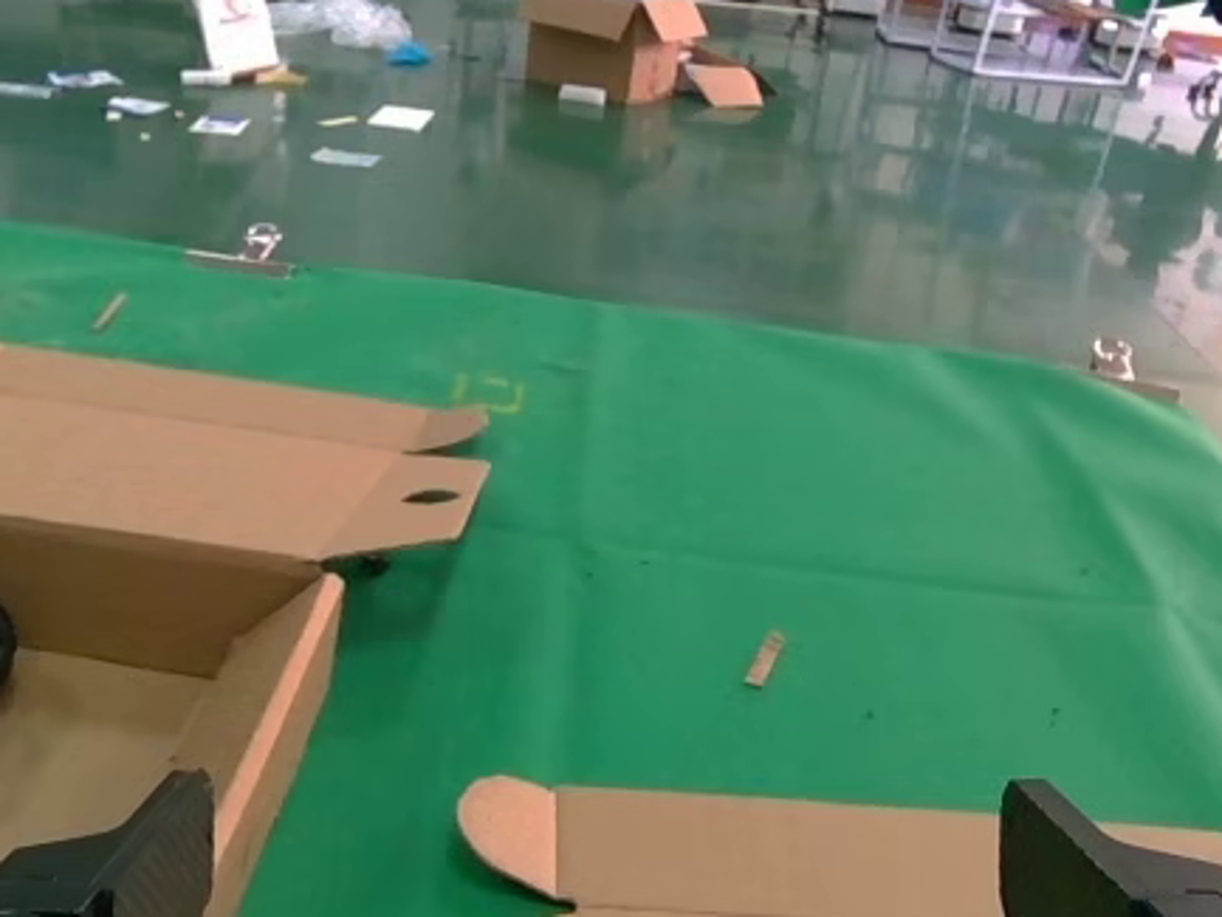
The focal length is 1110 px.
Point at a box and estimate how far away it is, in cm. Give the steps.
Position in the image: (613, 43)
Edges: (527, 33), (681, 55)
Apparent size = √((681 - 527)² + (55 - 33)²) = 156 px
Actual size ≈ 58.1 cm
Depth = focal length · actual size / apparent size = 1110 · 58.1 / 156 = 413.4 cm
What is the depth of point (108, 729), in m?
0.377
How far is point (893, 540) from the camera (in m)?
0.525
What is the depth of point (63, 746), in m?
0.367
